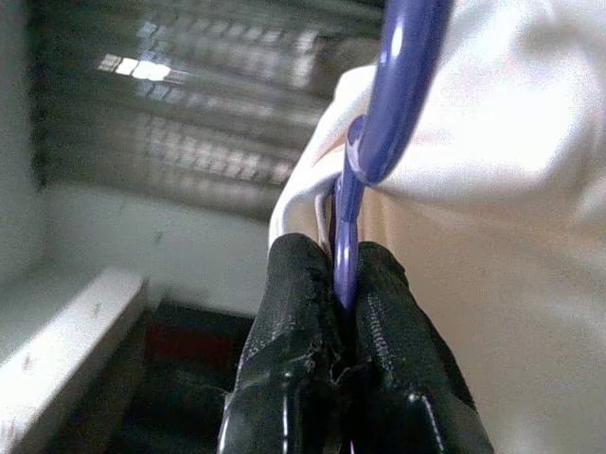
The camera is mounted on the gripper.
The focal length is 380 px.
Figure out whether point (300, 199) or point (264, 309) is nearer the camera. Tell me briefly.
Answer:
Point (264, 309) is closer to the camera.
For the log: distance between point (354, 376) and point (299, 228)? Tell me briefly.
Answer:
That's roughly 4.1 cm.
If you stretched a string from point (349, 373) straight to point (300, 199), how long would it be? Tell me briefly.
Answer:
Around 4.5 cm, point to point.
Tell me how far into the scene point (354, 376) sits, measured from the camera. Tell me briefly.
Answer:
It's 6.2 cm away.
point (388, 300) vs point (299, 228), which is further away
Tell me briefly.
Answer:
Point (299, 228), I'd say.
